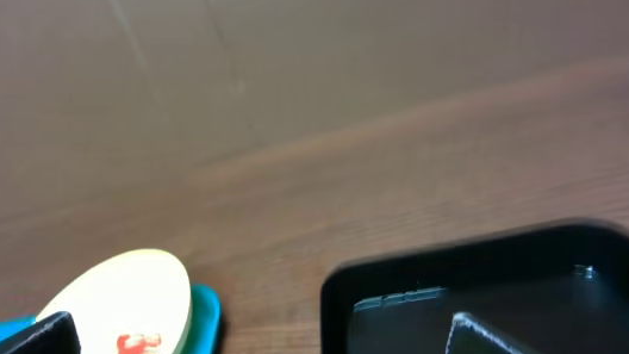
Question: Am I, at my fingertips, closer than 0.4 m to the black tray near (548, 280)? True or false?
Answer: True.

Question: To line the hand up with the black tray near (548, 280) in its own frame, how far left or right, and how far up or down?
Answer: Right: 0.191 m / down: 0.089 m.

